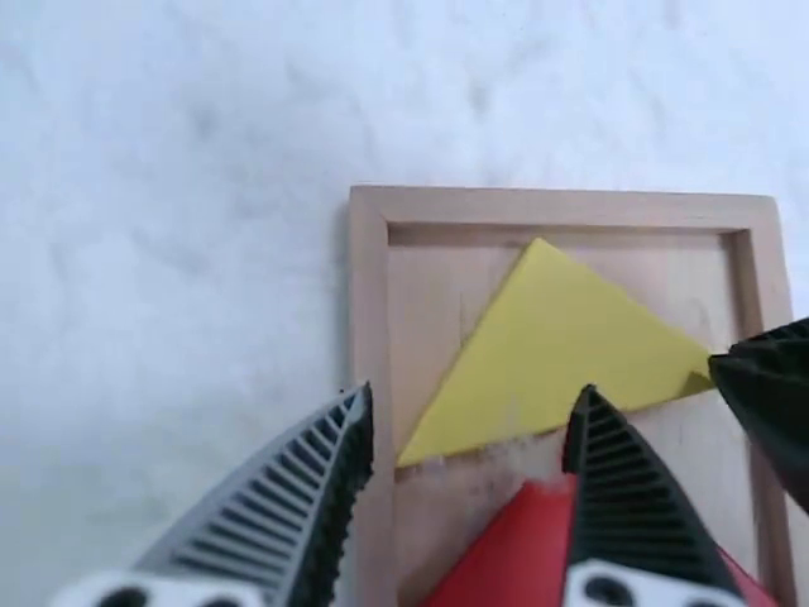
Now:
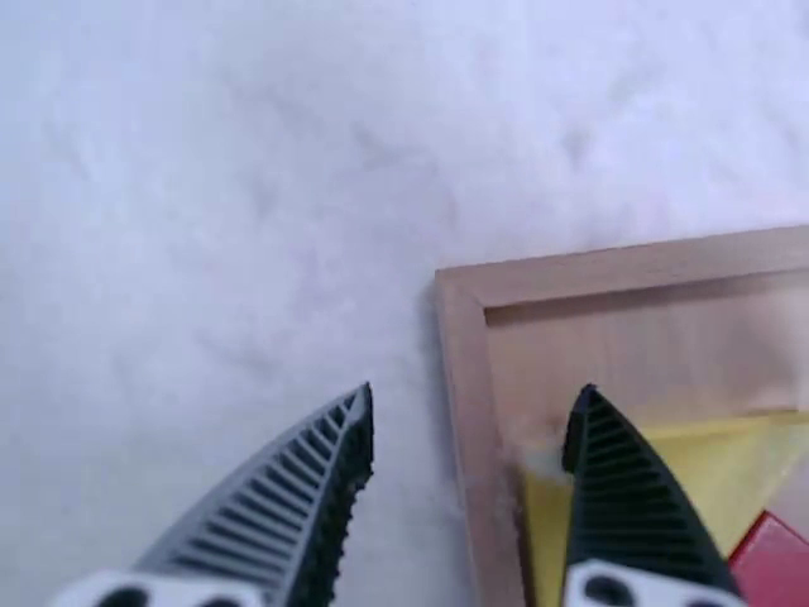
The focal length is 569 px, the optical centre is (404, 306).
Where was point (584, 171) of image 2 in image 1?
[484, 118]
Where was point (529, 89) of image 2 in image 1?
[440, 47]
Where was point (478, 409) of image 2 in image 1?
[381, 310]
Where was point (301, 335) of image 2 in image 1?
[226, 238]
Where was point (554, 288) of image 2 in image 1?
[453, 213]
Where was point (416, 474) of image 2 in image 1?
[323, 365]
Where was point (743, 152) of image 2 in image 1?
[617, 114]
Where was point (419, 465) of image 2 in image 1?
[326, 358]
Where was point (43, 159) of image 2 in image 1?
out of view
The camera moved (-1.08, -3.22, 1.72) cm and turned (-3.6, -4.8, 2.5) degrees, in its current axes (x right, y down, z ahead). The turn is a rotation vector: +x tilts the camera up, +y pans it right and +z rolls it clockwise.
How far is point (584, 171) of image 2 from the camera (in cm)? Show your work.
In image 1: (484, 118)
Lens distortion: small
Without the rotation = (484, 118) rotated by (3.6, 4.8, -2.5) degrees = (526, 70)
Parallax in y = 70 - 171 = -101 px
Pixels from centre = 70 - 306 = -236 px
Depth = (focal length × move down - pixels from centre × move ahead) / parallax = (569 × (-3.22) - (-236) × 1.72) / (-101) = (-1832.18 - (-405.92)) / (-101) = -1426.26 / (-101) = 14.1 cm
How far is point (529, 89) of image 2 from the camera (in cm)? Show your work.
In image 1: (440, 47)
Lens distortion: small
Without the rotation = (440, 47) rotated by (3.6, 4.8, -2.5) degrees = (478, -2)
Parallax in y = -2 - 89 = -91 px
Pixels from centre = -2 - 306 = -308 px
Depth = (focal length × move down - pixels from centre × move ahead) / parallax = (569 × (-3.22) - (-308) × 1.72) / (-91) = (-1832.18 - (-529.76)) / (-91) = -1302.42 / (-91) = 14.3 cm
